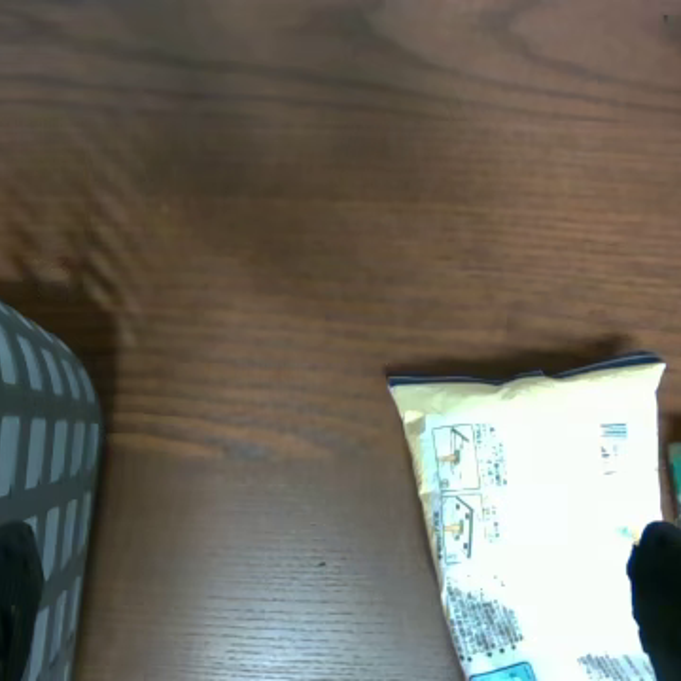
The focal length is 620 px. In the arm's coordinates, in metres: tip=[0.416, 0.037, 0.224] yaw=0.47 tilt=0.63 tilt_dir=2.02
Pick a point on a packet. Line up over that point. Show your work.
Packet: at (534, 445)
Going straight down, the gripper lands at: (319, 480)
Offset right in the image ~ 0.100 m
Offset up in the image ~ 0.019 m
Image right, in the arm's axes = (cos(yaw), sin(yaw)) = (cos(0.47), sin(0.47)) = (0.892, 0.453)
Image up, in the arm's axes = (-sin(yaw), cos(yaw)) = (-0.453, 0.892)
Move = offset right * image right + offset up * image up = 0.100 * (0.892, 0.453) + 0.019 * (-0.453, 0.892) = (0.081, 0.062) m
Target = tip + move = (0.416, 0.037) + (0.081, 0.062) = (0.497, 0.099) m
Length of the move = sqrt(0.081**2 + 0.062**2) = 0.102 m
Lined up to begin with (within 0.02 m)? 0.102 >= 0.02, so no
